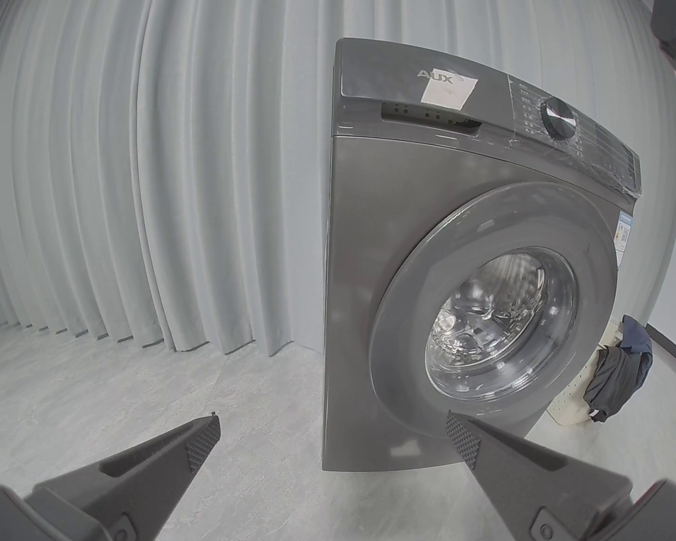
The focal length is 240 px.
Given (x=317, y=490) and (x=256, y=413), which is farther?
(x=256, y=413)

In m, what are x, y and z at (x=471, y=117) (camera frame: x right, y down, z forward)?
(0.152, -0.178, 0.235)

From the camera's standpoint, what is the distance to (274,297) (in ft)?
2.87

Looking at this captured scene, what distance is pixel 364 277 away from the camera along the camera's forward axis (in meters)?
0.32

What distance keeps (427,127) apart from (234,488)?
81.2 cm

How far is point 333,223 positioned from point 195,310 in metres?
0.87

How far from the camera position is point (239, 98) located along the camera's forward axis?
0.64 meters

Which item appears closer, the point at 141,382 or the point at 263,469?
the point at 263,469

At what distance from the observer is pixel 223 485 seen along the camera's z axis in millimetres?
431

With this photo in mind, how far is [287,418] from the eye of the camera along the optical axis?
66.3 cm

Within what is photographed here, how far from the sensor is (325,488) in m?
0.46

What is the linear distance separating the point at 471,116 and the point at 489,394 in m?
0.47

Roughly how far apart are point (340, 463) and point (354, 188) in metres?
0.59

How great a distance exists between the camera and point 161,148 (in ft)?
2.19

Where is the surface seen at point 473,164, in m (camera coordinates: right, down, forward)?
(0.163, -0.132, 0.263)

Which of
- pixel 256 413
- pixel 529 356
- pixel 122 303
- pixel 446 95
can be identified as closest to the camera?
pixel 446 95

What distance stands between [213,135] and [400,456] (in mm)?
1073

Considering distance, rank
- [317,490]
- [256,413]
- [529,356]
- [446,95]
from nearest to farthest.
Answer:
1. [446,95]
2. [529,356]
3. [317,490]
4. [256,413]

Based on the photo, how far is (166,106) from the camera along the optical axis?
62.8 cm

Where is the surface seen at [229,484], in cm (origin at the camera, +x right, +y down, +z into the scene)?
(-27.5, 53.8, 43.7)

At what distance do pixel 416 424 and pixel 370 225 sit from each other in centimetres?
36.0

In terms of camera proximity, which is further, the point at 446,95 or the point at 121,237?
the point at 121,237

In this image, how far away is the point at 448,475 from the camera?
0.49 meters
